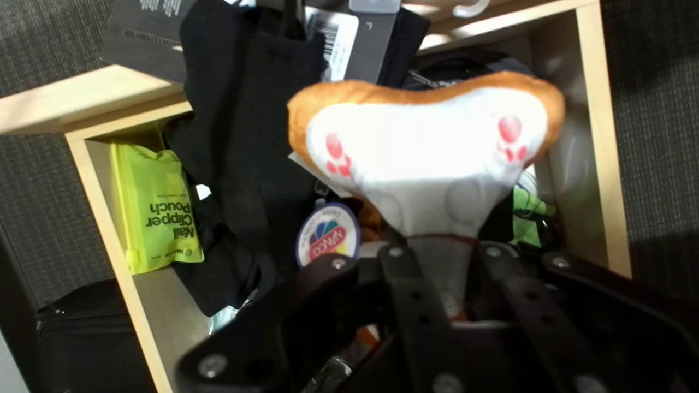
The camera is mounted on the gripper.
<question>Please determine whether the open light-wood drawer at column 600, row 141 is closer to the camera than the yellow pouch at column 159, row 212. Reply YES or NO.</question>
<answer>YES</answer>
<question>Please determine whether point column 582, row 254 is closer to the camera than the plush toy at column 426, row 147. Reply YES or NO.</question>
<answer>NO</answer>
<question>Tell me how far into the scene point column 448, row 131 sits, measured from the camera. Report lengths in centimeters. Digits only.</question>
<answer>13.0</answer>
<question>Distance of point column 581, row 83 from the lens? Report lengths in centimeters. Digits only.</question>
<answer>22.0</answer>
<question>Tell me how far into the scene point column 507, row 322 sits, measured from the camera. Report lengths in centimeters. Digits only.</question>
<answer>10.1</answer>
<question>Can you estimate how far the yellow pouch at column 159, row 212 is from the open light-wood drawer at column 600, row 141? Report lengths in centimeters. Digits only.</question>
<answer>29.1</answer>
